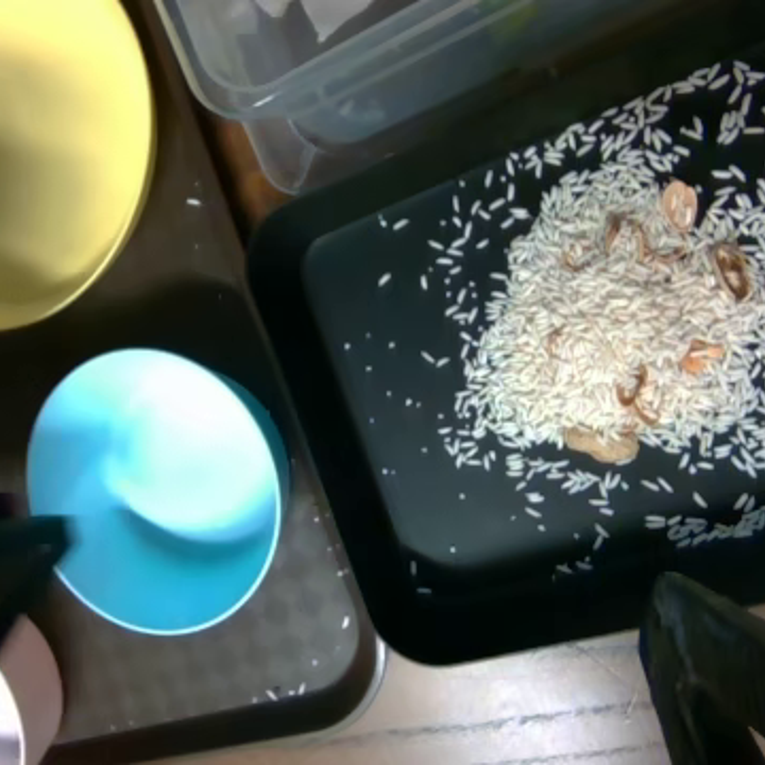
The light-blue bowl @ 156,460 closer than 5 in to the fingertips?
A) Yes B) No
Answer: B
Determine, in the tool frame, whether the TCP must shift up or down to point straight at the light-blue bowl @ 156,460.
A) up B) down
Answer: B
